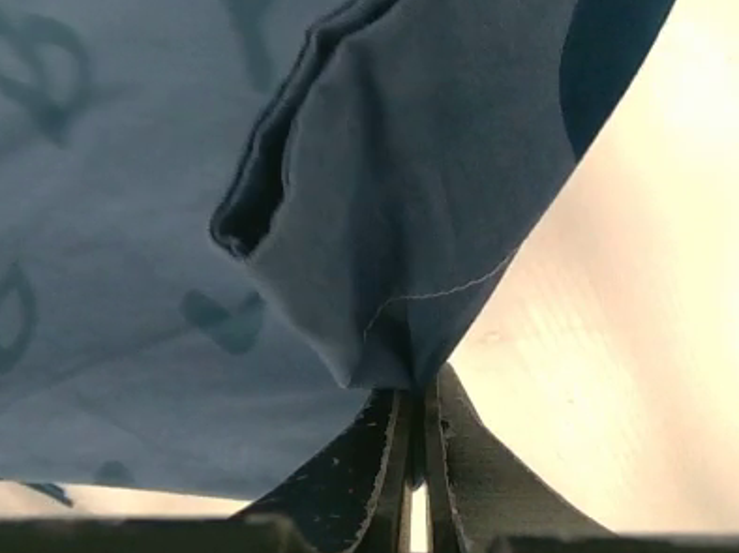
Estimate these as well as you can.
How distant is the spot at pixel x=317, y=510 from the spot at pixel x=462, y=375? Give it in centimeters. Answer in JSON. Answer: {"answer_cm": 24.3}
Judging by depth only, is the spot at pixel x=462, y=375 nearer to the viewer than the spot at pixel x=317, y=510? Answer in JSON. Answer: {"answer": false}
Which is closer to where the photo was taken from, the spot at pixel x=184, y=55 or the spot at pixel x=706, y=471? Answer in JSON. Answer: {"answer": "spot at pixel x=184, y=55"}
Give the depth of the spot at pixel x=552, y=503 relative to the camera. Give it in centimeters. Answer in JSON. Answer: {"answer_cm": 7.9}
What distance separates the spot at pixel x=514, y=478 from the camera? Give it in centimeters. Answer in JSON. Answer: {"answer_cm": 8.6}
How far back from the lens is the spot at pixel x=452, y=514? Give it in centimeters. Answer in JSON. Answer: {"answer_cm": 7.5}
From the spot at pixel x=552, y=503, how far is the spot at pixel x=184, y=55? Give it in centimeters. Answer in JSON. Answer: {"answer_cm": 20.4}
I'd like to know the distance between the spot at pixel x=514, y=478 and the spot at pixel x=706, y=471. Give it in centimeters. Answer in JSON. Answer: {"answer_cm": 25.3}
